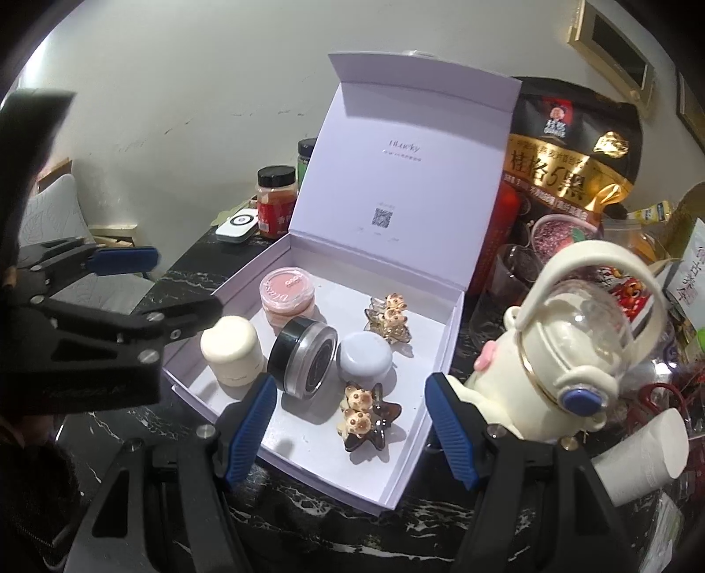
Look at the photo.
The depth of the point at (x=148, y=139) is 17 inches.
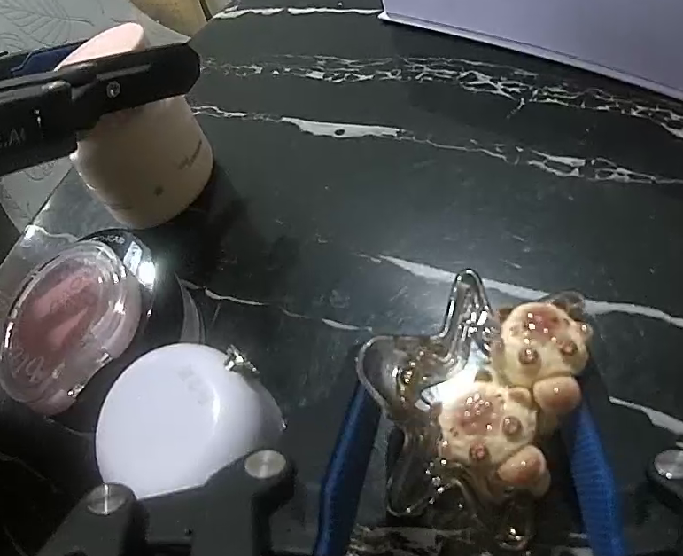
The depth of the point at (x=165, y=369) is 5 inches.
